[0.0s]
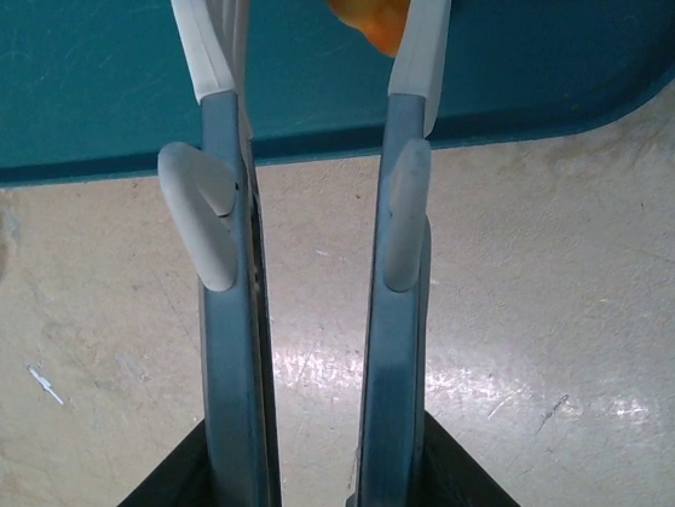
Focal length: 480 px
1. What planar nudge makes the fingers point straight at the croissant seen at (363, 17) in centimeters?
right 1.3, then up 7.5
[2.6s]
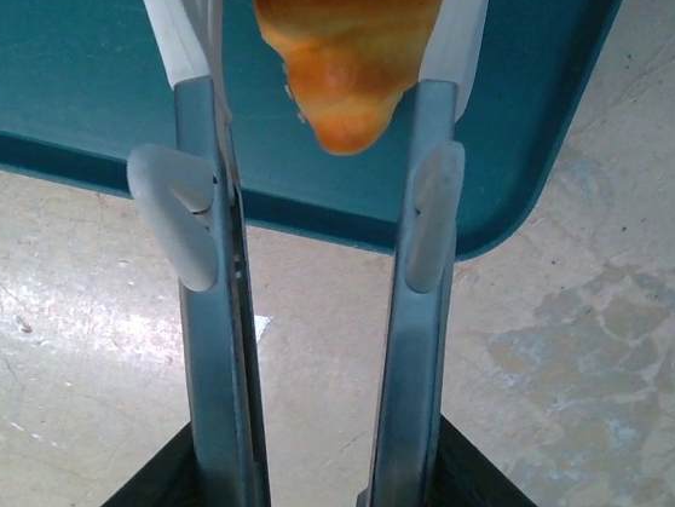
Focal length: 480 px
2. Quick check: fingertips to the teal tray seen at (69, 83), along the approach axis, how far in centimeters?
10.4
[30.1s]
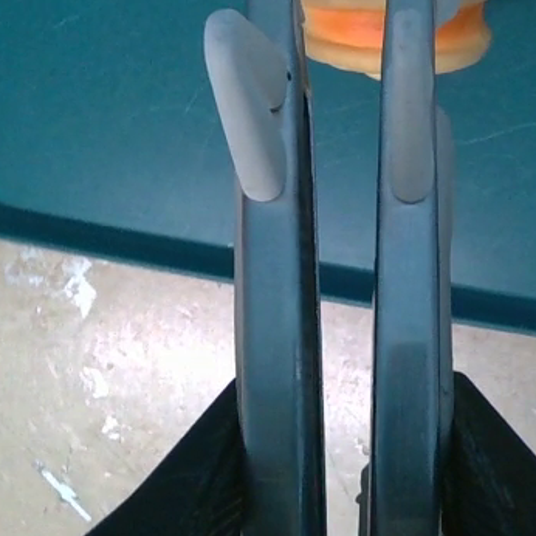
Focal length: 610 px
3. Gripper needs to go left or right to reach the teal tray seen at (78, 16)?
left
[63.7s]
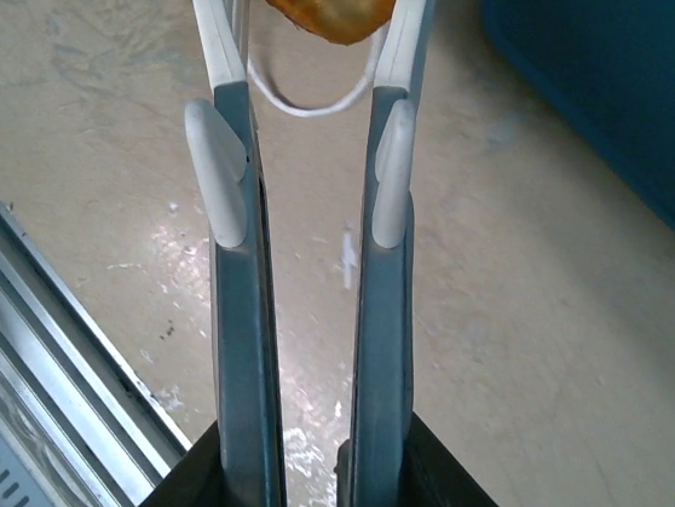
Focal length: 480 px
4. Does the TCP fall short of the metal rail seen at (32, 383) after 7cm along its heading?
Yes
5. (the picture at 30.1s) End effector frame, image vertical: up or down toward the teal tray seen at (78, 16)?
up
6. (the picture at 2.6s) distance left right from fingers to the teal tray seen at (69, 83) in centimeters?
left 8.6
